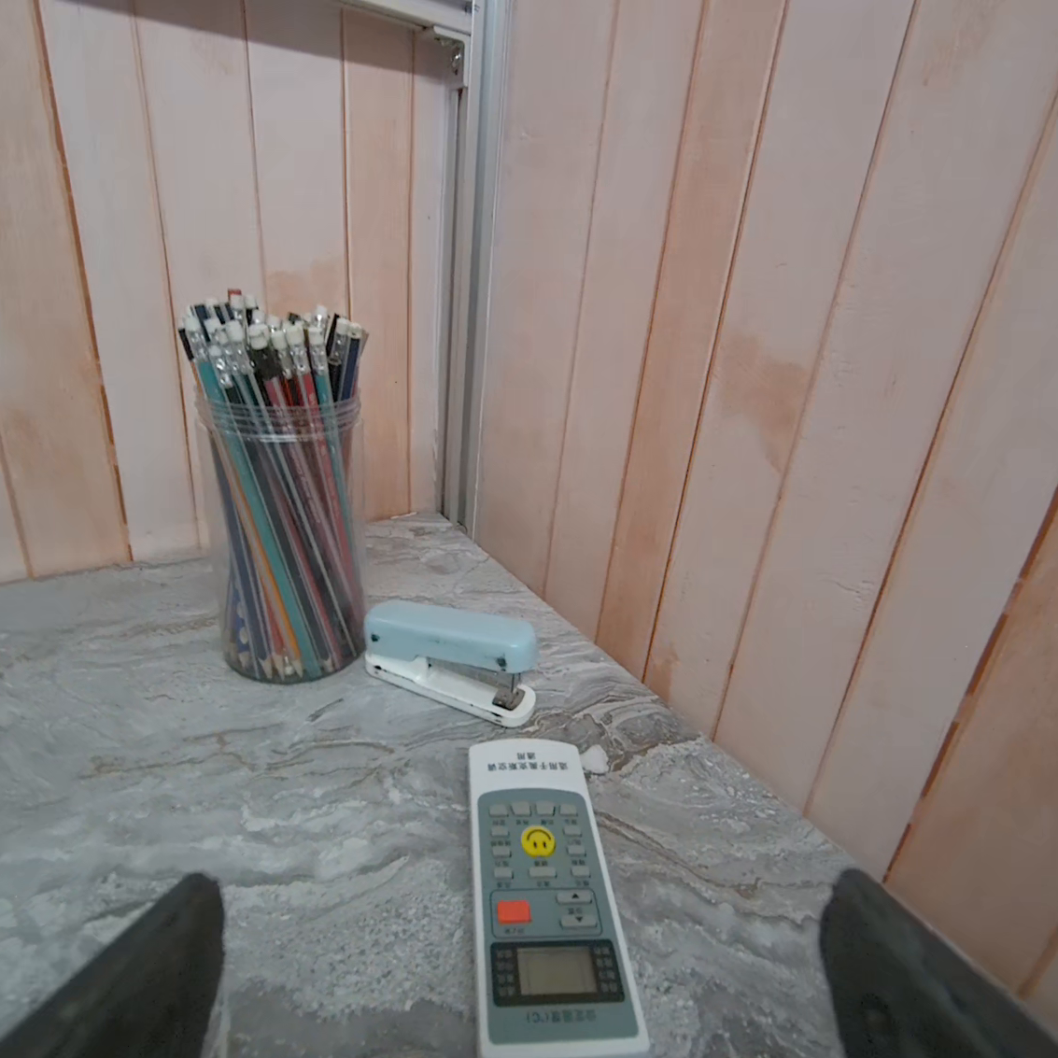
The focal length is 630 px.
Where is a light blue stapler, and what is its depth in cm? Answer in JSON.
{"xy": [454, 655], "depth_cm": 34.1}
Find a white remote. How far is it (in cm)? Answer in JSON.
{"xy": [559, 1017], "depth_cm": 20.3}
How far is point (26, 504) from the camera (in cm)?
45.6
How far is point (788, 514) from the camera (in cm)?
35.8
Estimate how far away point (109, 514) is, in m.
0.49
